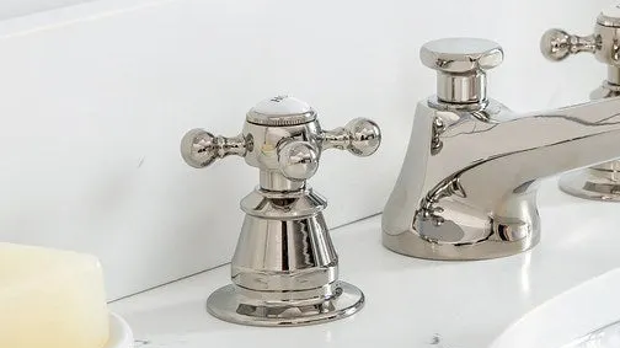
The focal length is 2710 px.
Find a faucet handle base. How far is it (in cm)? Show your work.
Pixel: (284, 305)
Edge pixels: (208, 308), (364, 301)
Span in pixels = sqrt((364 - 208)^2 + (308 - 301)^2) = 156 px
Real span: about 6.0 cm
Distance from the camera = focal length * real span / span in pixels = 2710 * 6.0 / 156 = 104.2 cm
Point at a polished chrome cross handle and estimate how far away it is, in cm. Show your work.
Pixel: (281, 143)
Edge pixels: (180, 148), (379, 135)
Span in pixels = sqrt((379 - 180)^2 + (148 - 135)^2) = 199 px
Real span: about 7.5 cm
Distance from the camera = focal length * real span / span in pixels = 2710 * 7.5 / 199 = 102.1 cm
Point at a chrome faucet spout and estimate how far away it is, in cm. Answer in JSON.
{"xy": [525, 150], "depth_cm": 108.1}
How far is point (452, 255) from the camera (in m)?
1.096
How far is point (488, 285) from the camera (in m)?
1.065
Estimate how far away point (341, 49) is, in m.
1.117
